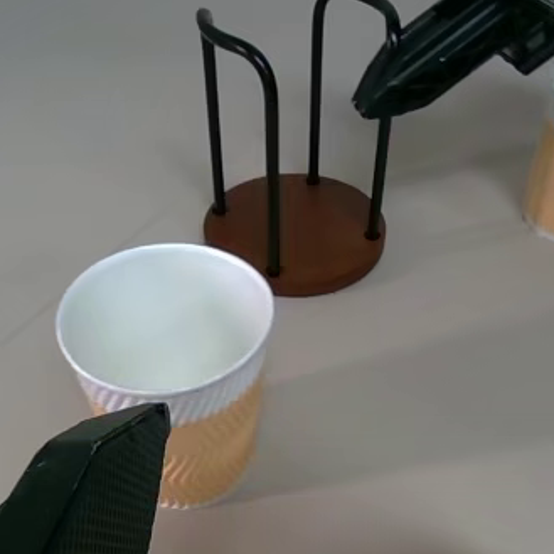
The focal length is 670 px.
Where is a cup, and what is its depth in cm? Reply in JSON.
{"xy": [165, 324], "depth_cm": 26.5}
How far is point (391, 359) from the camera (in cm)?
33.0
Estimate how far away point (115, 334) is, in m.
0.25
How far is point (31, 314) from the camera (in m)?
0.35
